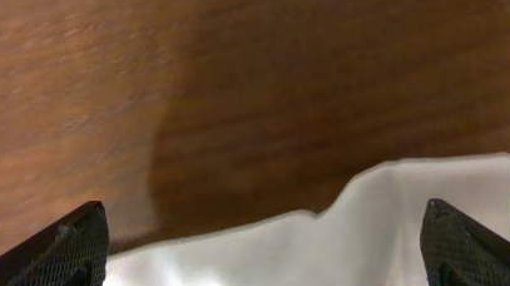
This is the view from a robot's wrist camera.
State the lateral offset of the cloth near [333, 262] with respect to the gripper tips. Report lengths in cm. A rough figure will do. Right 2 centimeters.
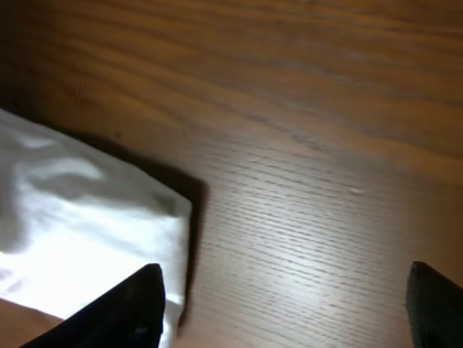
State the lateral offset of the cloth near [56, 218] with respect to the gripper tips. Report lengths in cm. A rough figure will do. Left 17 centimeters.
